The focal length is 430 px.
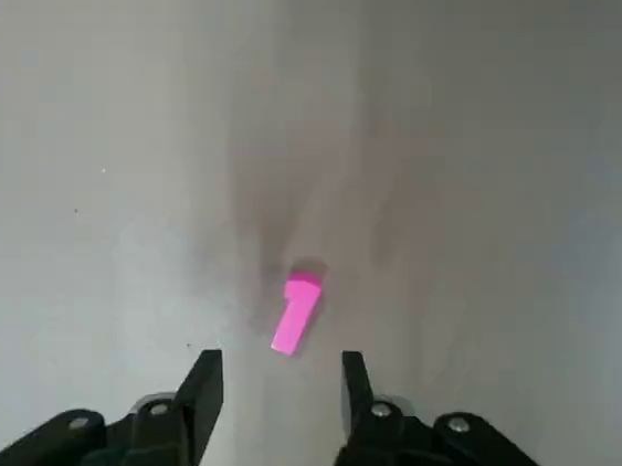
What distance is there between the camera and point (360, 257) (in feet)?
0.654

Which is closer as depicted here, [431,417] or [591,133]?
[591,133]

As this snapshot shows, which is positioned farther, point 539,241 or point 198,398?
point 539,241

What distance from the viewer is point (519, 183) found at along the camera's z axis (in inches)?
7.44

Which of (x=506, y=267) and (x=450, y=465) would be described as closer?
(x=450, y=465)

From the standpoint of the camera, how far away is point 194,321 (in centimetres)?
20.9

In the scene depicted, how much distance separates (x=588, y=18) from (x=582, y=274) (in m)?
0.110

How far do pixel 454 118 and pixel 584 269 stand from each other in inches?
3.67

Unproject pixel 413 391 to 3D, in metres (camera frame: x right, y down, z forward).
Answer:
(0.051, 0.079, 0.214)

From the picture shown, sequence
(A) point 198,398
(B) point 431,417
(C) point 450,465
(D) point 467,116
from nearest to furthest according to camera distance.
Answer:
(C) point 450,465, (A) point 198,398, (D) point 467,116, (B) point 431,417

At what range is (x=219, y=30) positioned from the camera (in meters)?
0.177

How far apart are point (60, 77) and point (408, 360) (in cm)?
20.5

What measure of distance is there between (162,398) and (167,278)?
99 mm

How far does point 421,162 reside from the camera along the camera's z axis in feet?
0.618

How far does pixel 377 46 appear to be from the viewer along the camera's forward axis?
177 mm

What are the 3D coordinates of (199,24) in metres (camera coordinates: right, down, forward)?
(-0.047, -0.087, 0.177)

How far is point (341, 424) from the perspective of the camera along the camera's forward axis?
0.220 m

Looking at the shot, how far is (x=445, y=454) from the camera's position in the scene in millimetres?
97

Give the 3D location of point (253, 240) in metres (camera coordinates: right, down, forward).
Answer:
(-0.027, 0.003, 0.199)

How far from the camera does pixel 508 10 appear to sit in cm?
17.3

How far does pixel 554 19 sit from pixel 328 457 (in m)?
0.229

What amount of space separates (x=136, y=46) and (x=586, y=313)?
0.236m

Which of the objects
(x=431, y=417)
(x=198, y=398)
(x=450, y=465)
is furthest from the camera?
(x=431, y=417)
